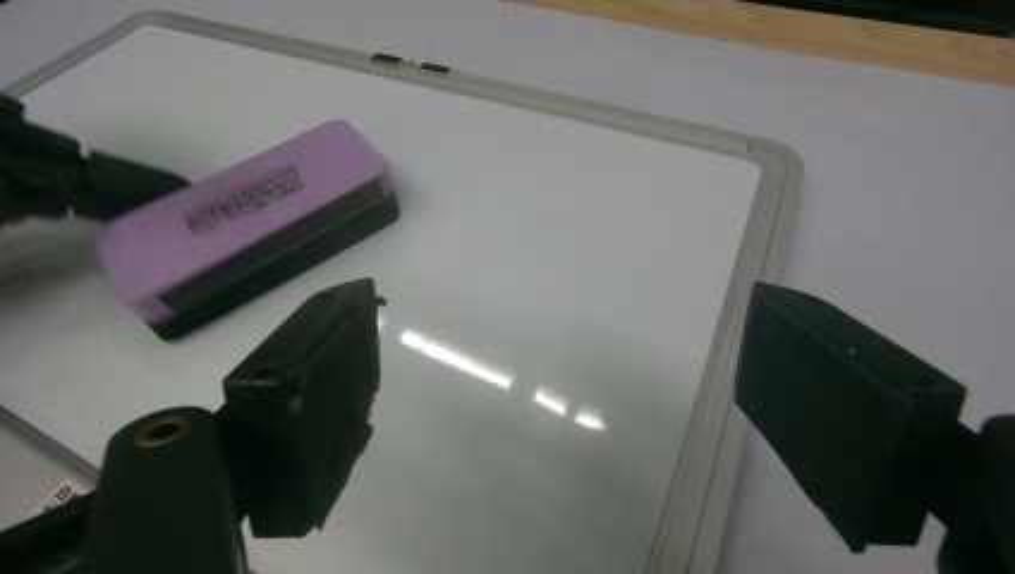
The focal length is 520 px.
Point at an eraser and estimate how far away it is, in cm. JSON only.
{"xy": [221, 240], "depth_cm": 19.7}
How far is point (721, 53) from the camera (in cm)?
31.3
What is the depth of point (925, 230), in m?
0.220
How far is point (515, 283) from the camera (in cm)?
20.8
